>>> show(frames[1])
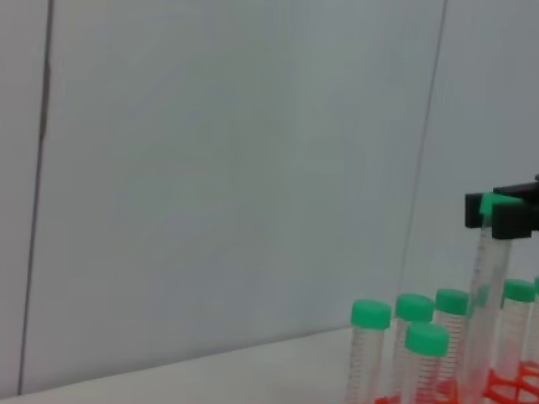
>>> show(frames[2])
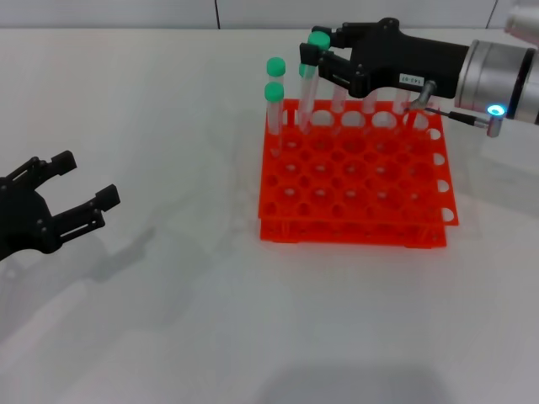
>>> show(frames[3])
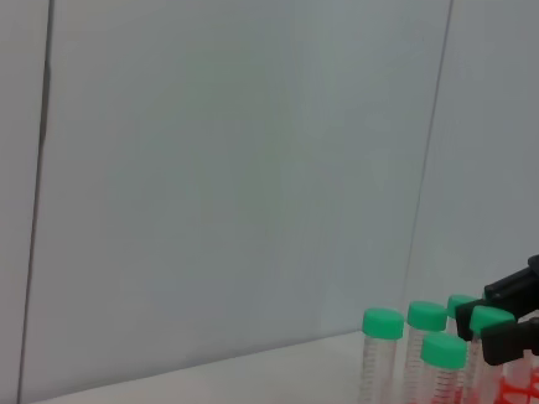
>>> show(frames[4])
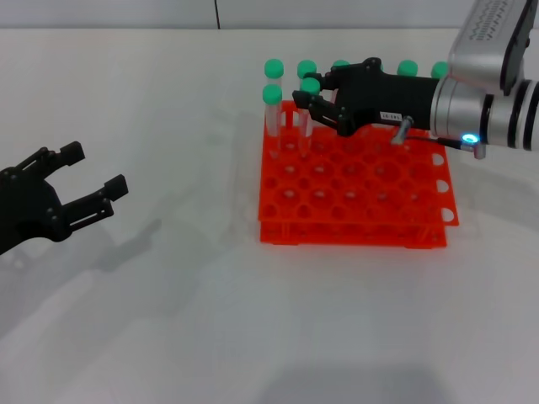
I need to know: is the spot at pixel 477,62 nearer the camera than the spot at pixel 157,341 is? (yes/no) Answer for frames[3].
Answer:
No.
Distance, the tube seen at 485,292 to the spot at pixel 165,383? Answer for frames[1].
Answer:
It comes to 244 mm.
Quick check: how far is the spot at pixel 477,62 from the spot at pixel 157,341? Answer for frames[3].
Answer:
Straight line: 420 mm.
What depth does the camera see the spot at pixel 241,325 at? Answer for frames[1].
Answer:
Its depth is about 641 mm.
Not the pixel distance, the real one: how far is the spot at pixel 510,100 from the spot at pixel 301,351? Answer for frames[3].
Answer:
360 mm or so.
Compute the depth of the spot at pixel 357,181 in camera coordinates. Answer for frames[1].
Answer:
695 mm or so.
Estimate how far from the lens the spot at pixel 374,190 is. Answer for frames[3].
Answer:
Around 696 mm.
